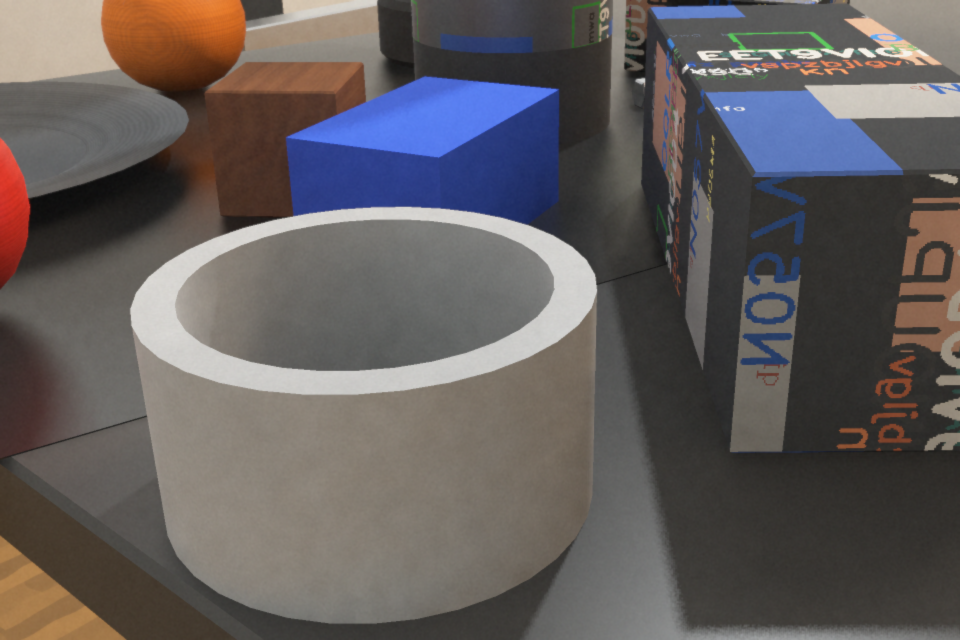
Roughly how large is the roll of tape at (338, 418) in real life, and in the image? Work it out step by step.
True span ≈ 8.6 cm
Edge pixels: (151, 439), (594, 390)
Span in pixels = √((594 - 151)² + (439 - 390)²) = 446 px
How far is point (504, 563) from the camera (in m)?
0.213
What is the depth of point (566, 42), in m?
0.465
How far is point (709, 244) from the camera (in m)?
0.280
